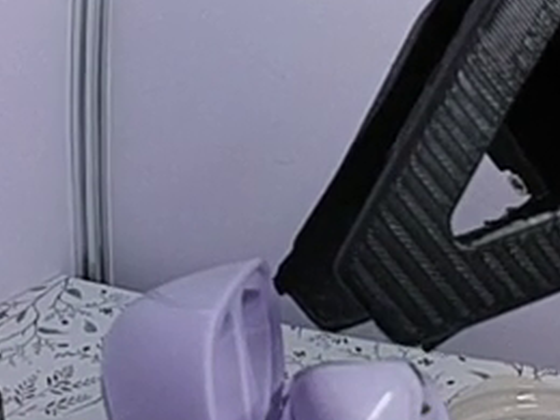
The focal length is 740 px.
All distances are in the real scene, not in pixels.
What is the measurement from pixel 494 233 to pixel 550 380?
58.4cm

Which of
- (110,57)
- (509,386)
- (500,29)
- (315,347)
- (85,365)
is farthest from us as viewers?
(110,57)

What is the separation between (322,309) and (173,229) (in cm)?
68.6

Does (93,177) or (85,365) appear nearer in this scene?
(85,365)

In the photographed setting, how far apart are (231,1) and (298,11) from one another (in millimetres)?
74

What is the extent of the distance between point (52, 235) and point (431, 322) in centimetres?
76.2

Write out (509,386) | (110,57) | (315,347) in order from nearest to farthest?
(509,386) < (315,347) < (110,57)

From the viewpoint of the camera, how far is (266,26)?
71.8 centimetres

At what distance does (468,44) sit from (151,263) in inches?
30.28

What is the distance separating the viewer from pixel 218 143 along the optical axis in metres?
0.768

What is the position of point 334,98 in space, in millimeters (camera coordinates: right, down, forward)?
(53, -109, 707)

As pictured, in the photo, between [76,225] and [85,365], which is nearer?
[85,365]

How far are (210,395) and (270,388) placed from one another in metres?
0.017

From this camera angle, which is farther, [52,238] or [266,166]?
[52,238]

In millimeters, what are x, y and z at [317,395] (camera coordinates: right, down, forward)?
(3, 18, 68)

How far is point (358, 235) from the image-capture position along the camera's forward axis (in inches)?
3.68

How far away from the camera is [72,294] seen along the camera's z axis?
771 millimetres

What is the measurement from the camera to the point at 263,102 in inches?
29.03

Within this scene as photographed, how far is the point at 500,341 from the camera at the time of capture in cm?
70.3

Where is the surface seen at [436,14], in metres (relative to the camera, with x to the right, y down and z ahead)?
(0.033, -0.042, 0.150)

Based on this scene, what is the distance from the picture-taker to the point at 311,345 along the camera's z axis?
2.221 feet

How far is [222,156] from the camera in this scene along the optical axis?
77.0cm

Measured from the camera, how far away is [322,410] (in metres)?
0.067
